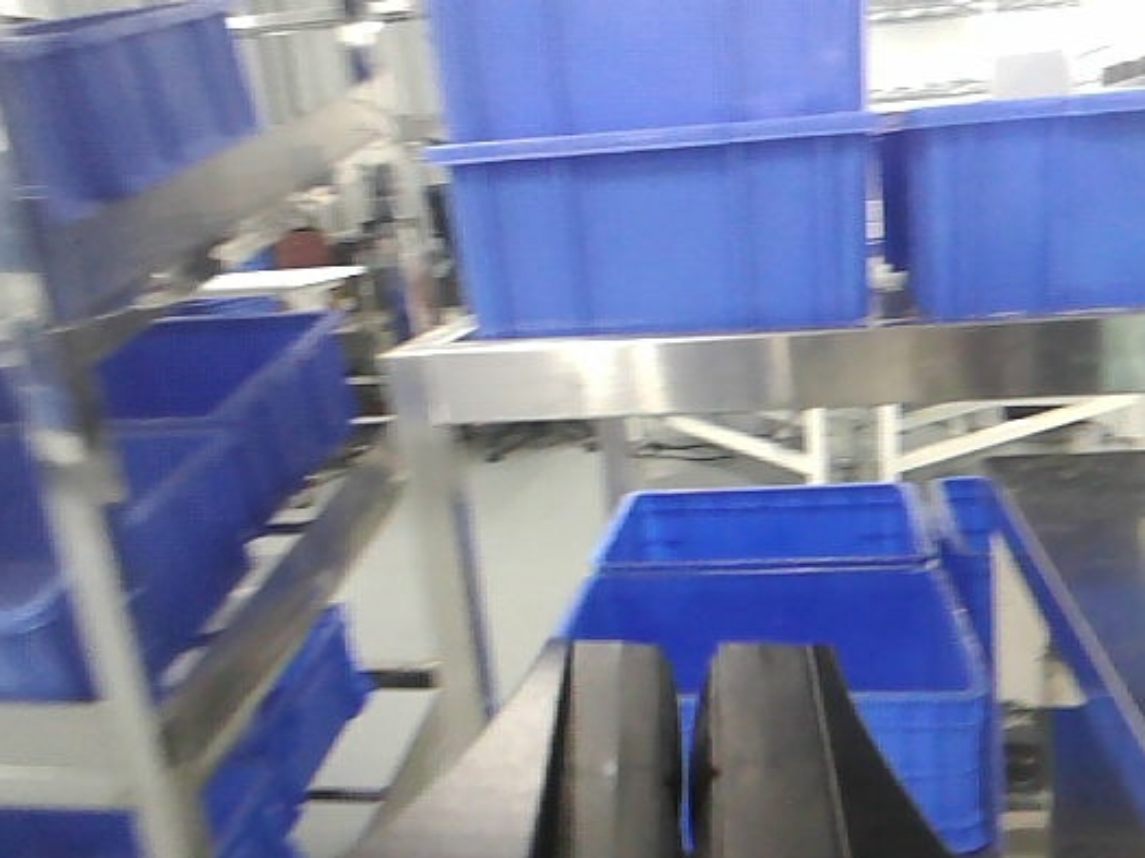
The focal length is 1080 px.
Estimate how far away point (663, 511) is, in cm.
159.7
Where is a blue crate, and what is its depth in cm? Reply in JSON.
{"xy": [728, 228], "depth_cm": 83.8}
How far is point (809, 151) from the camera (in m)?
0.813
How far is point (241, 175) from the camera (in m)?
1.180
